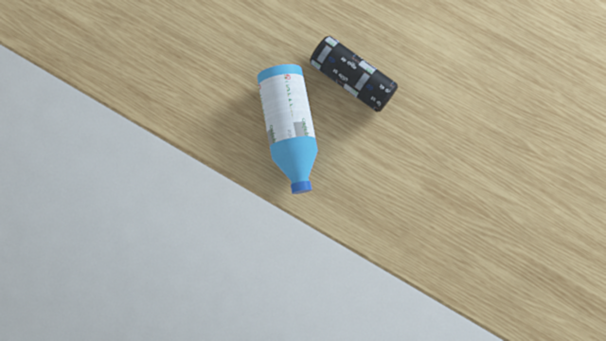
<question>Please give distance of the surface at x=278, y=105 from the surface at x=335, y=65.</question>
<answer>109 mm</answer>
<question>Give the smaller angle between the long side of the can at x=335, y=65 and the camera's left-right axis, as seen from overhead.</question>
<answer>37 deg</answer>
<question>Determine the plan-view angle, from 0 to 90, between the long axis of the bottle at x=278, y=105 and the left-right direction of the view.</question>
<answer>79 deg</answer>
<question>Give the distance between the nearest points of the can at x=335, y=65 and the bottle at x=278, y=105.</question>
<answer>19 mm</answer>
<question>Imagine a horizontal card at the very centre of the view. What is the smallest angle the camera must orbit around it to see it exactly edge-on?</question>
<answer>79 deg</answer>
